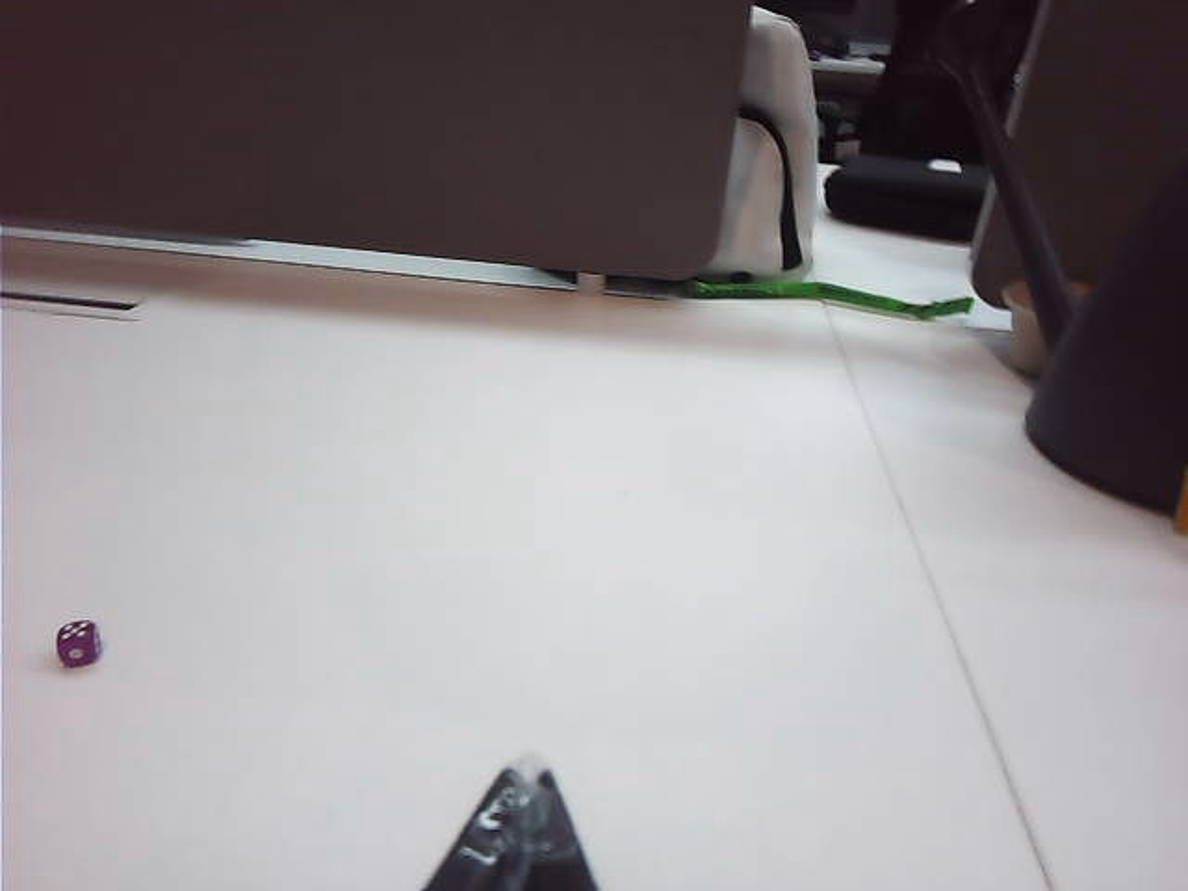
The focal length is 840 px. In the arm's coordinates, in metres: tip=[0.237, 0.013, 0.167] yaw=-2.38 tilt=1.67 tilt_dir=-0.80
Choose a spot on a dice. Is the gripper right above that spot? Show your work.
Dice: pixel (80, 645)
Where the gripper would land: below the image
Offset right in the image ≈ -0.179 m
Offset up in the image ≈ 0.170 m
Image right, in the arm's axes = (cos(yaw), sin(yaw)) = (cos(-2.38), sin(-2.38)) = (-0.724, -0.690)
Image up, in the arm's axes = (-sin(yaw), cos(yaw)) = (0.690, -0.724)
Move = offset right × image right + offset up × image up = -0.179 × (-0.724, -0.690) + 0.170 × (0.690, -0.724) = (0.247, 0.000) m
New position = tip + move = (0.237, 0.013) + (0.247, 0.000) = (0.484, 0.013) m
Distance to move = √(0.247² + 0.000²) = 0.247 m
Lined up (within 0.02 m)? 0.247 ≥ 0.02, so no
